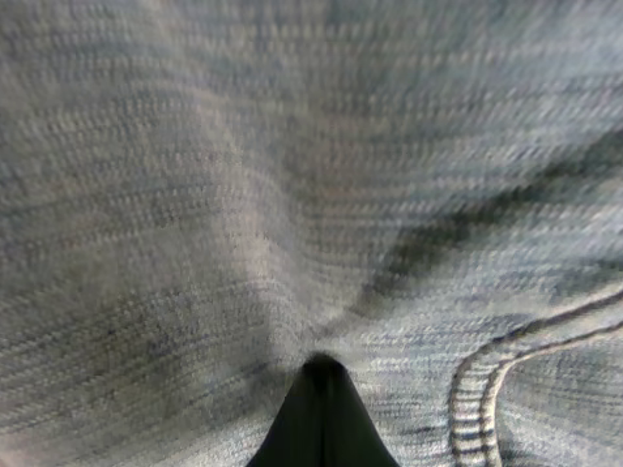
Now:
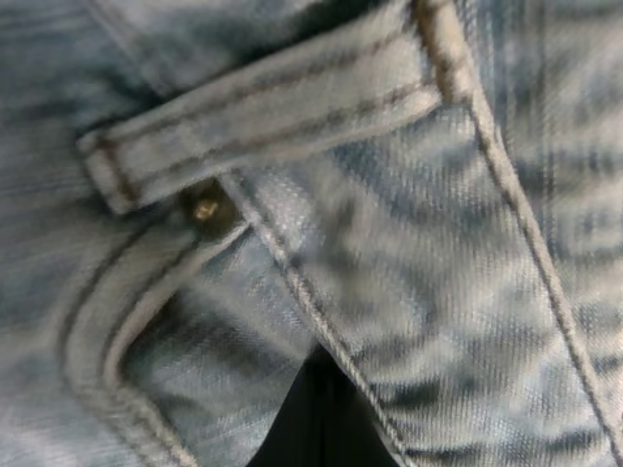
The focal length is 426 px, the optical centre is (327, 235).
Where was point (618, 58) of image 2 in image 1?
out of view
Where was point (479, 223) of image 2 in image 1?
out of view
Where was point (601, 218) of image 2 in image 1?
out of view
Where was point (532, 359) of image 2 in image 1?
out of view
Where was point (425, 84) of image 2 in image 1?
out of view
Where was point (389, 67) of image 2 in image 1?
out of view
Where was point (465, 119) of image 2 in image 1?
out of view
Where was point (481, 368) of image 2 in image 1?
out of view
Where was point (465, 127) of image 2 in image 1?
out of view
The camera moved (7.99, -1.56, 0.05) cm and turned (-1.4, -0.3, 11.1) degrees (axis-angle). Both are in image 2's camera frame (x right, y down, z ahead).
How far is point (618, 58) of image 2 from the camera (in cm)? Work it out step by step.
In image 1: out of view, so can't triangulate
Depth ≈ 7.4 cm
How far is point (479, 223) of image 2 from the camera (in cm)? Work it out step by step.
In image 1: out of view, so can't triangulate
Depth ≈ 8.2 cm
